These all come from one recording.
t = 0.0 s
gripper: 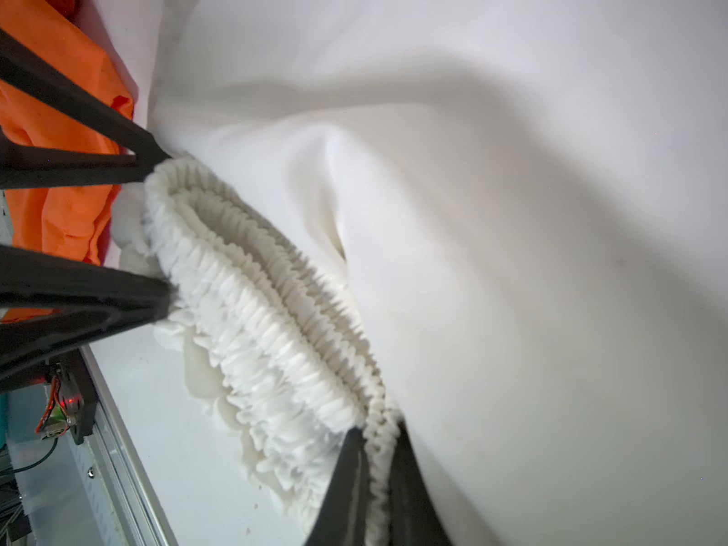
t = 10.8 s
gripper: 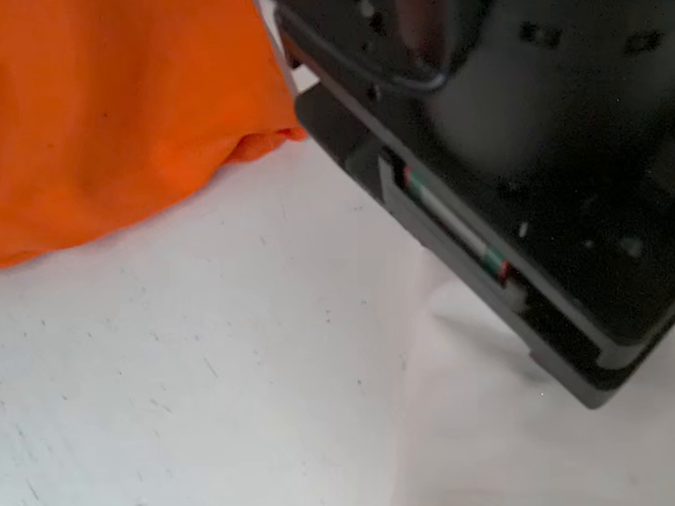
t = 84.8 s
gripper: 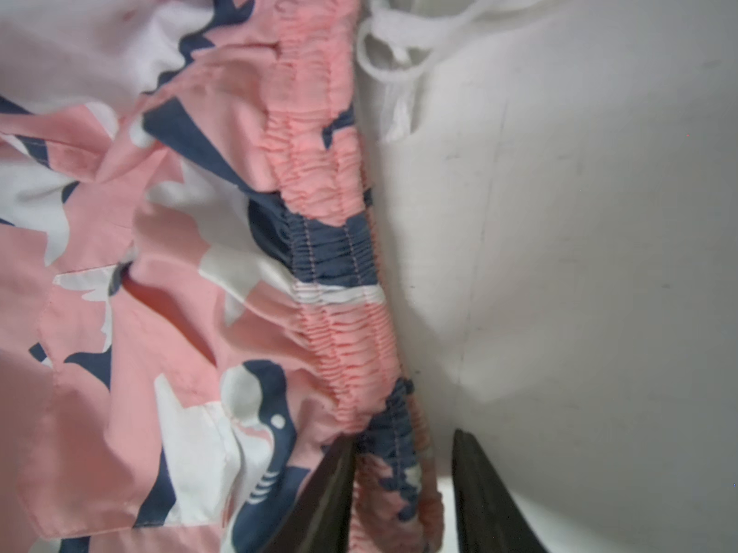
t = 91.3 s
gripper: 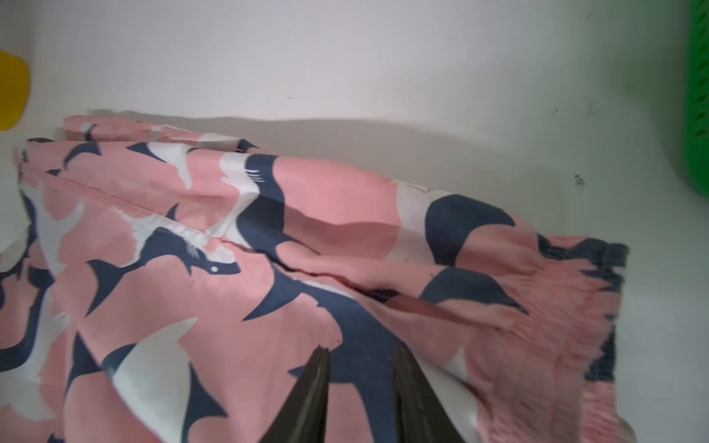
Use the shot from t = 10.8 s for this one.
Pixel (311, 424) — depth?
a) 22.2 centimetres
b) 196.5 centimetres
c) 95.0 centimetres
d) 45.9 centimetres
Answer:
a) 22.2 centimetres
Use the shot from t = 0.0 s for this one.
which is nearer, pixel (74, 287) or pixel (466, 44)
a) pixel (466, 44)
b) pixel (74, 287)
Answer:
a) pixel (466, 44)
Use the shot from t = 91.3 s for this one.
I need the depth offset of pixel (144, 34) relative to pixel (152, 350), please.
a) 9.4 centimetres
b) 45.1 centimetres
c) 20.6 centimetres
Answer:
a) 9.4 centimetres
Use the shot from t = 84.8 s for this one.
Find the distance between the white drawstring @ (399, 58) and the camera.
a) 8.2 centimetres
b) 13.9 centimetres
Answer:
a) 8.2 centimetres
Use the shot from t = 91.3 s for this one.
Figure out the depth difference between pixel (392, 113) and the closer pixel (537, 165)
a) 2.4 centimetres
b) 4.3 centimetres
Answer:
a) 2.4 centimetres
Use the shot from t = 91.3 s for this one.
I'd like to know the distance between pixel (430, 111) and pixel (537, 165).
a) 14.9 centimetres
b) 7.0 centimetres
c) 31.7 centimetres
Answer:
b) 7.0 centimetres
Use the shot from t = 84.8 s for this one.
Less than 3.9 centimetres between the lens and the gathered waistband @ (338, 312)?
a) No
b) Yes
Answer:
a) No
